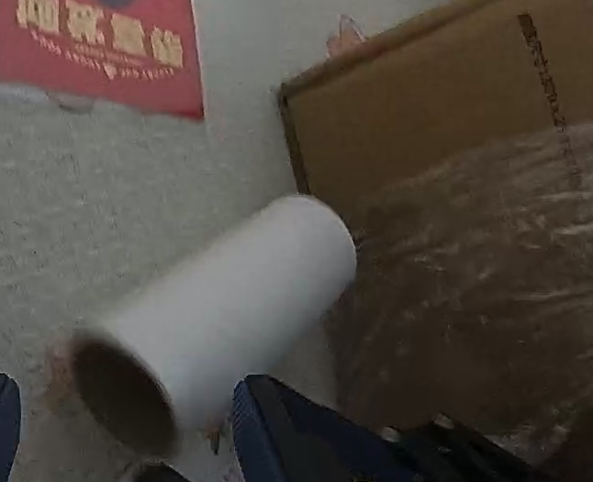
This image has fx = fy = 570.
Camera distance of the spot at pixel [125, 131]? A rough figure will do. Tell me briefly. Roughly 18 cm from the viewpoint.
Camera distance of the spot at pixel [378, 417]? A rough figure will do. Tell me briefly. Roughly 24 cm from the viewpoint.
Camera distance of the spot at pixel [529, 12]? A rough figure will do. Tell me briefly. Roughly 18 cm from the viewpoint.
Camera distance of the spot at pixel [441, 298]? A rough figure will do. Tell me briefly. Roughly 21 cm from the viewpoint.
